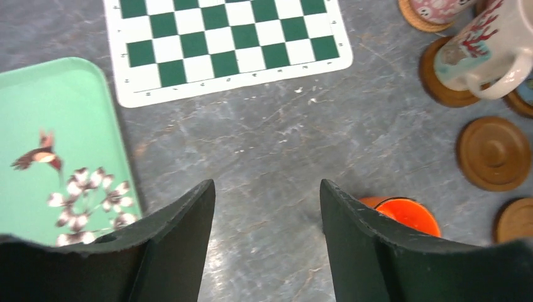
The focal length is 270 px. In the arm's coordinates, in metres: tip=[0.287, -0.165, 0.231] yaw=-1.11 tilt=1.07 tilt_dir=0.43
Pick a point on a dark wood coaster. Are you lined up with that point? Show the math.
Dark wood coaster: at (454, 99)
Spot straight below the gripper: (259, 196)
Error right in the image ~ 0.283 m
Error up in the image ~ 0.139 m
Image right, in the arm's axes = (cos(yaw), sin(yaw)) = (cos(-1.11), sin(-1.11)) = (0.445, -0.896)
Image up, in the arm's axes = (-sin(yaw), cos(yaw)) = (0.896, 0.445)
Move = error right * image right + error up * image up = 0.283 * (0.445, -0.896) + 0.139 * (0.896, 0.445) = (0.250, -0.192) m
Target = tip + move = (0.287, -0.165) + (0.250, -0.192) = (0.537, -0.357) m
Length of the move = sqrt(0.250**2 + (-0.192)**2) = 0.315 m
Lined up (within 0.02 m)? 0.315 >= 0.02, so no
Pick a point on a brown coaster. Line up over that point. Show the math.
Brown coaster: at (493, 151)
Spot straight below the gripper: (259, 196)
Error right in the image ~ 0.339 m
Error up in the image ~ 0.063 m
Image right, in the arm's axes = (cos(yaw), sin(yaw)) = (cos(-1.11), sin(-1.11)) = (0.445, -0.896)
Image up, in the arm's axes = (-sin(yaw), cos(yaw)) = (0.896, 0.445)
Move = error right * image right + error up * image up = 0.339 * (0.445, -0.896) + 0.063 * (0.896, 0.445) = (0.207, -0.276) m
Target = tip + move = (0.287, -0.165) + (0.207, -0.276) = (0.494, -0.441) m
Length of the move = sqrt(0.207**2 + (-0.276)**2) = 0.345 m
Lined up already (within 0.02 m)? 0.345 >= 0.02, so no
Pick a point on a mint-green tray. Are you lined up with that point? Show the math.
Mint-green tray: at (65, 204)
Spot straight below the gripper: (259, 196)
Error right in the image ~ -0.244 m
Error up in the image ~ -0.011 m
Image right, in the arm's axes = (cos(yaw), sin(yaw)) = (cos(-1.11), sin(-1.11)) = (0.445, -0.896)
Image up, in the arm's axes = (-sin(yaw), cos(yaw)) = (0.896, 0.445)
Move = error right * image right + error up * image up = -0.244 * (0.445, -0.896) + (-0.011) * (0.896, 0.445) = (-0.118, 0.214) m
Target = tip + move = (0.287, -0.165) + (-0.118, 0.214) = (0.169, 0.049) m
Length of the move = sqrt((-0.118)**2 + 0.214**2) = 0.244 m
Lined up (within 0.02 m)? 0.244 >= 0.02, so no
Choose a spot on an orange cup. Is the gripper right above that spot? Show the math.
Orange cup: at (402, 209)
Spot straight below the gripper: (259, 196)
Error right in the image ~ 0.163 m
Error up in the image ~ -0.017 m
Image right, in the arm's axes = (cos(yaw), sin(yaw)) = (cos(-1.11), sin(-1.11)) = (0.445, -0.896)
Image up, in the arm's axes = (-sin(yaw), cos(yaw)) = (0.896, 0.445)
Move = error right * image right + error up * image up = 0.163 * (0.445, -0.896) + (-0.017) * (0.896, 0.445) = (0.057, -0.154) m
Target = tip + move = (0.287, -0.165) + (0.057, -0.154) = (0.344, -0.319) m
Length of the move = sqrt(0.057**2 + (-0.154)**2) = 0.164 m
Lined up (within 0.02 m)? 0.164 >= 0.02, so no
